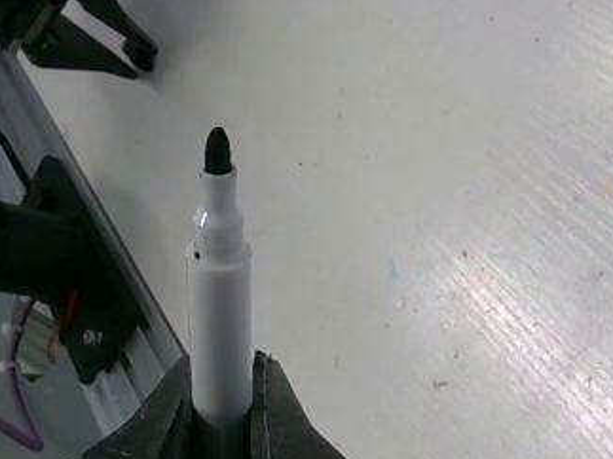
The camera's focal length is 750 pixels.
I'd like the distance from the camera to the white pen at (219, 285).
~99mm
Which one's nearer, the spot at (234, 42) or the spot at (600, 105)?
The spot at (600, 105)
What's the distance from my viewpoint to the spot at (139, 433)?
~100mm
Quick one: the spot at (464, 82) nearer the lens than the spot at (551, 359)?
No
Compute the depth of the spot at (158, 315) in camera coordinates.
~461mm
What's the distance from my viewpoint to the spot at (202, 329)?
~103mm
